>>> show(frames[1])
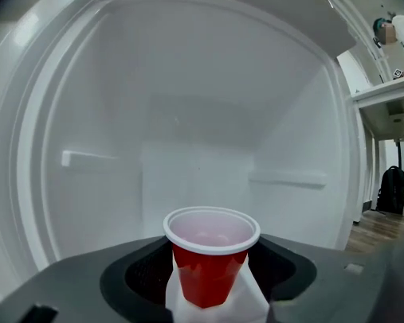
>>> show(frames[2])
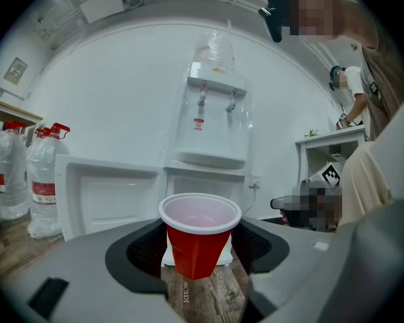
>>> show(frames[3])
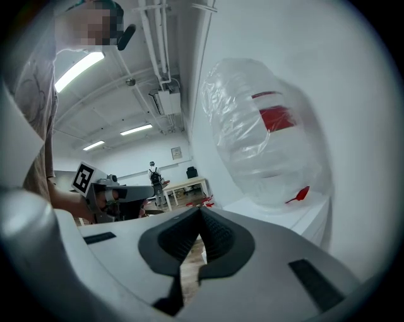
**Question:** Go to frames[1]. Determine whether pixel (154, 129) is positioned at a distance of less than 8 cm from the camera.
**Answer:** no

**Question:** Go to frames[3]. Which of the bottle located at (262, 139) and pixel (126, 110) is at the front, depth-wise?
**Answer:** bottle located at (262, 139)

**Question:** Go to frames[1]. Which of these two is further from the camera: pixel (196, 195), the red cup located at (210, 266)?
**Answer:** pixel (196, 195)

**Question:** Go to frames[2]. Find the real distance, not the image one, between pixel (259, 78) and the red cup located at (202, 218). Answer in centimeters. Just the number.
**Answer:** 119.1

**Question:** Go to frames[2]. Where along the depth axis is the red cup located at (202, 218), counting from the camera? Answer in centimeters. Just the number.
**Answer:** 11.1

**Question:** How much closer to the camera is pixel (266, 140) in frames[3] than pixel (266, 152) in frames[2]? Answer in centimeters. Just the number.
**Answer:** 49.8

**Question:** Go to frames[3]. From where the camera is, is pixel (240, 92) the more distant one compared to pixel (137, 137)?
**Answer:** no

